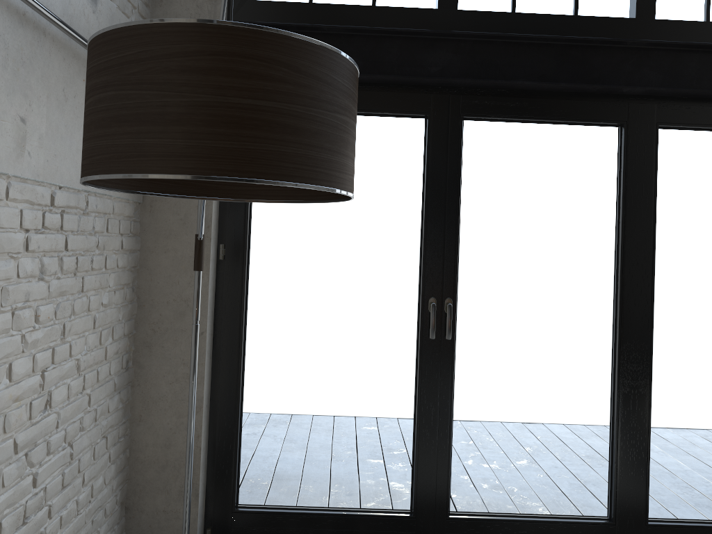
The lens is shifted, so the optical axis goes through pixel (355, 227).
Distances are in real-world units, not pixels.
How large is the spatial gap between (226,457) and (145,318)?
0.80m

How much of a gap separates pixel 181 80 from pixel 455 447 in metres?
4.44

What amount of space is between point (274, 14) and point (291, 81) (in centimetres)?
221

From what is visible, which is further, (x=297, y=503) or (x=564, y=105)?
(x=297, y=503)

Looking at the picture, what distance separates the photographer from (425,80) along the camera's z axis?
120 inches

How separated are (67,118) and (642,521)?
3216mm

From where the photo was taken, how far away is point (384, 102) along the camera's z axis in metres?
3.13

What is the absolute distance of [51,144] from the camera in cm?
203

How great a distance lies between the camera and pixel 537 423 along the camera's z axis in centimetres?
562

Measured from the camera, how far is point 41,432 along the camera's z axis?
2.04 m

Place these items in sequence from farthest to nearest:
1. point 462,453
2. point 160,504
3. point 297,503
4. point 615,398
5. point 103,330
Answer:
1. point 462,453
2. point 297,503
3. point 615,398
4. point 160,504
5. point 103,330

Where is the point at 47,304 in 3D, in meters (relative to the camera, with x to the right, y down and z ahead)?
(-1.03, 0.26, 2.06)

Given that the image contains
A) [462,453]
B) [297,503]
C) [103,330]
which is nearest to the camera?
[103,330]

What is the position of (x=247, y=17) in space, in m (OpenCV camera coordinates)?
(-0.55, -1.06, 3.12)

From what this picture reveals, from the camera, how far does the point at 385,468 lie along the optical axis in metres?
4.38

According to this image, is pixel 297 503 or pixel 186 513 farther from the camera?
pixel 297 503

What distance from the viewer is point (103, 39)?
43.5 inches

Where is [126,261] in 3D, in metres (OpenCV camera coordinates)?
(-1.03, 0.15, 2.78)

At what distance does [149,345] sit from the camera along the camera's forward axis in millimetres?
2943

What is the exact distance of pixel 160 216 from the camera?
2.96m

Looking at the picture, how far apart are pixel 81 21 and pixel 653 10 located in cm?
271

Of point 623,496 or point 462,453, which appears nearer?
point 623,496

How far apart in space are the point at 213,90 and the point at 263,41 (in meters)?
0.12
